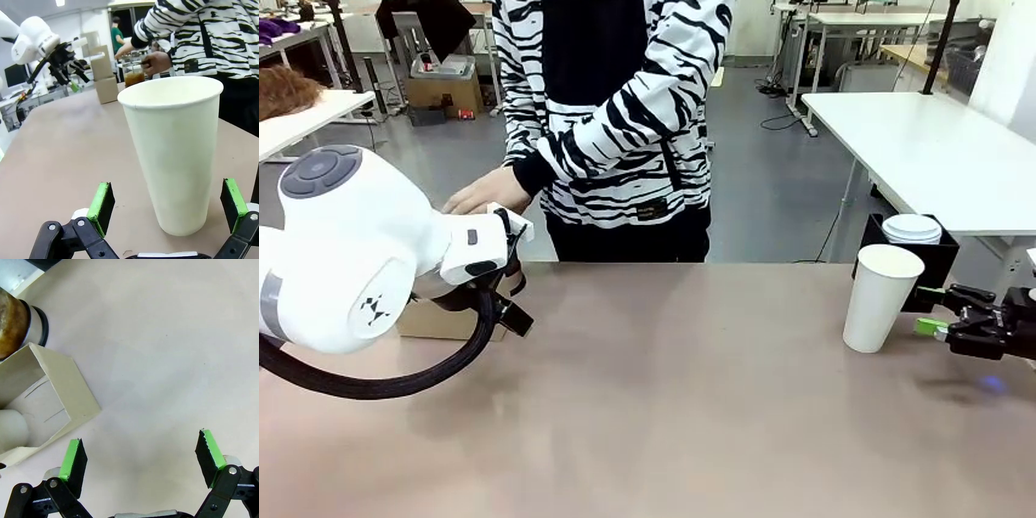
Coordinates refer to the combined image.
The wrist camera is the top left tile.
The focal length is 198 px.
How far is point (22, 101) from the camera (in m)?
1.942
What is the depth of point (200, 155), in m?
0.152
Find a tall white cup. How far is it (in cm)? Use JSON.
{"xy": [172, 152], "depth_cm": 14.7}
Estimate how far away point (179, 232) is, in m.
0.206
